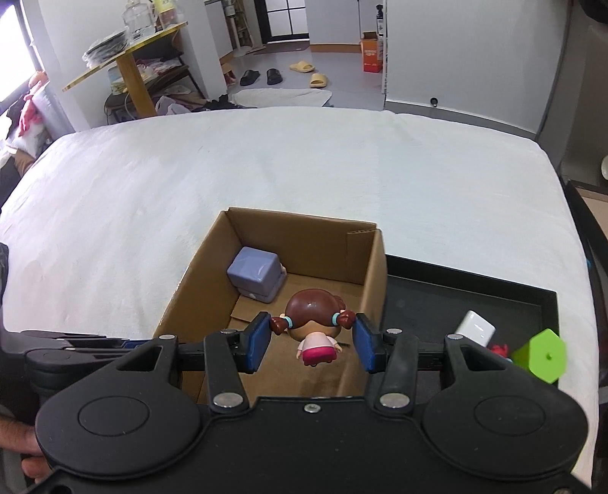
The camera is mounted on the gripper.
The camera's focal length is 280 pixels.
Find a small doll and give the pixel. <312, 317>
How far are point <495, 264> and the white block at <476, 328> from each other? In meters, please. 0.106 meters
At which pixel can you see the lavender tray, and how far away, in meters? I'd need a view that shows the lavender tray, and this one doesn't.
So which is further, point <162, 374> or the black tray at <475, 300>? The black tray at <475, 300>
